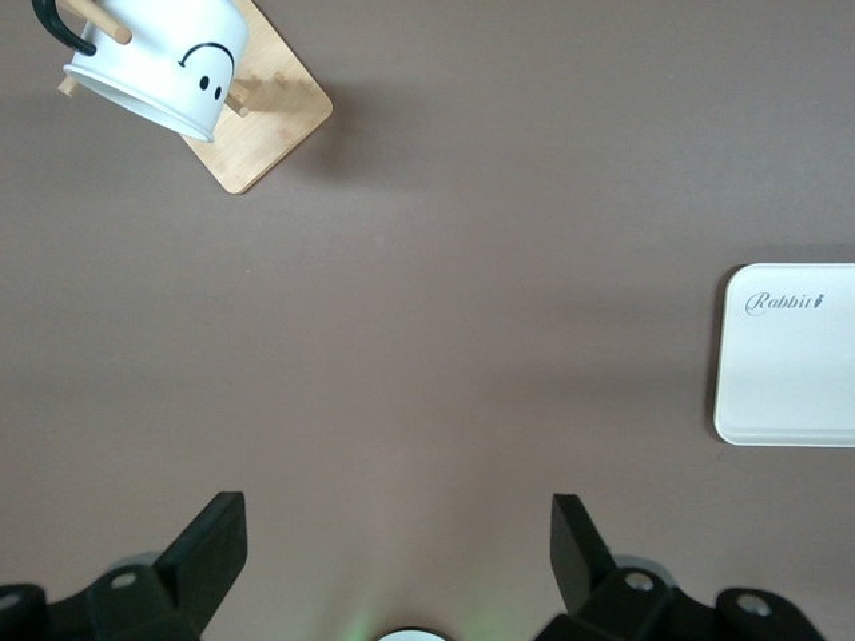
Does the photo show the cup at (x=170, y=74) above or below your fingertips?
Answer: The cup at (x=170, y=74) appears above the fingertips in the photo.
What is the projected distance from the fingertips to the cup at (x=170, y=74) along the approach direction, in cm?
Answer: Around 17.9 cm to go.
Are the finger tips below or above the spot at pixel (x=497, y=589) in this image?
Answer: The finger tips appear above the spot at pixel (x=497, y=589) in the image.
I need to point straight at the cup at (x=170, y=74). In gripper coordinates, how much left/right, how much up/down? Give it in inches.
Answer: It's 6.1 in left and 8.2 in up.
